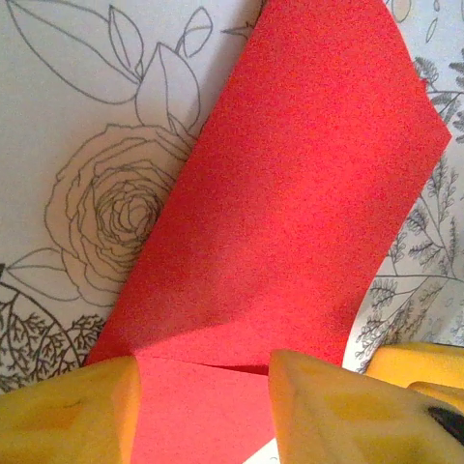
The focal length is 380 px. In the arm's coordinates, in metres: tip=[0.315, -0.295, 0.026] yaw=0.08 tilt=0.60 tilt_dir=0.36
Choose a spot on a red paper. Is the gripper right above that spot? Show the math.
Red paper: at (193, 403)
Where the gripper would land: (188, 357)
Offset right in the picture ≈ 0.002 m
Offset up in the picture ≈ -0.016 m
Picture right, in the arm's axes = (cos(yaw), sin(yaw)) = (cos(0.08), sin(0.08)) = (0.997, 0.080)
Picture up, in the arm's axes = (-sin(yaw), cos(yaw)) = (-0.080, 0.997)
Move = offset right · picture right + offset up · picture up = 0.002 · (0.997, 0.080) + (-0.016) · (-0.080, 0.997) = (0.003, -0.016) m
New position = tip + move = (0.315, -0.295) + (0.003, -0.016) = (0.318, -0.311) m
Length of the move = √(0.003² + (-0.016)²) = 0.016 m
Lined up (within 0.02 m)? 0.016 < 0.02, so yes
